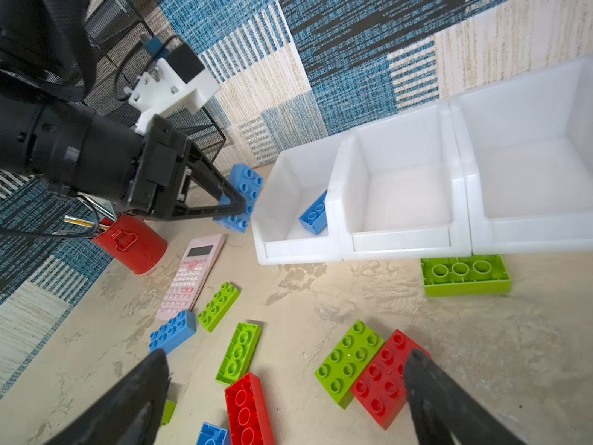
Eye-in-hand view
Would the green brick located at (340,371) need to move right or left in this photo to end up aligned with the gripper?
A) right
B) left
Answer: B
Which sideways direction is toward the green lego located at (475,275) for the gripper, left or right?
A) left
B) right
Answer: B
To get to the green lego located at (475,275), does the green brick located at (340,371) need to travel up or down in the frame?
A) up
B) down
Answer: A
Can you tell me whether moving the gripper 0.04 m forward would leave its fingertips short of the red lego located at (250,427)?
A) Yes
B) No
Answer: A
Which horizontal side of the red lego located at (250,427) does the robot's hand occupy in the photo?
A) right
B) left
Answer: A
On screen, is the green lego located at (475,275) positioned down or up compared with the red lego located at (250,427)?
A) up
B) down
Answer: A
